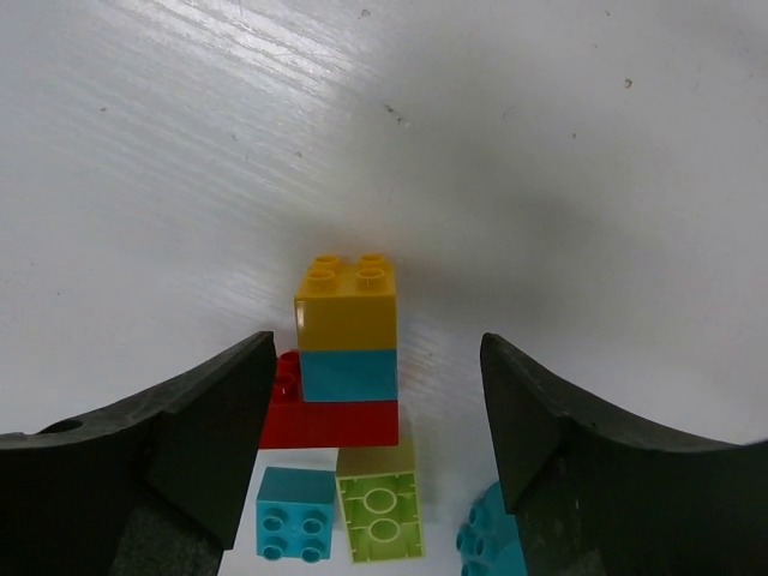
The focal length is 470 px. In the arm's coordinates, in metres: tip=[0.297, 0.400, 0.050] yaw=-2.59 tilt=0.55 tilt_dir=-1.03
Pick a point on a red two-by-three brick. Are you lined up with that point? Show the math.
Red two-by-three brick: at (297, 423)
Spot straight below the gripper: (375, 345)
Offset right in the picture ≈ -0.027 m
Offset up in the picture ≈ -0.029 m
Picture right, in the arm's axes = (cos(yaw), sin(yaw)) = (cos(-2.59), sin(-2.59)) = (-0.852, -0.524)
Picture up, in the arm's axes = (-sin(yaw), cos(yaw)) = (0.524, -0.852)
Move = offset right × picture right + offset up × picture up = -0.027 × (-0.852, -0.524) + (-0.029) × (0.524, -0.852) = (0.008, 0.039) m
Target = tip + move = (0.297, 0.400) + (0.008, 0.039) = (0.305, 0.439) m
Distance to move = √(0.008² + 0.039²) = 0.040 m
Lined up (within 0.02 m)? 0.040 ≥ 0.02, so no
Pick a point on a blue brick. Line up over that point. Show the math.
Blue brick: at (294, 501)
Spot straight below the gripper: (375, 345)
Offset right in the picture ≈ -0.035 m
Offset up in the picture ≈ -0.077 m
Picture right, in the arm's axes = (cos(yaw), sin(yaw)) = (cos(-2.59), sin(-2.59)) = (-0.852, -0.524)
Picture up, in the arm's axes = (-sin(yaw), cos(yaw)) = (0.524, -0.852)
Move = offset right × picture right + offset up × picture up = -0.035 × (-0.852, -0.524) + (-0.077) × (0.524, -0.852) = (-0.011, 0.084) m
Target = tip + move = (0.297, 0.400) + (-0.011, 0.084) = (0.286, 0.484) m
Distance to move = √((-0.011)² + 0.084²) = 0.085 m
Lined up to begin with (within 0.02 m)? 0.085 ≥ 0.02, so no
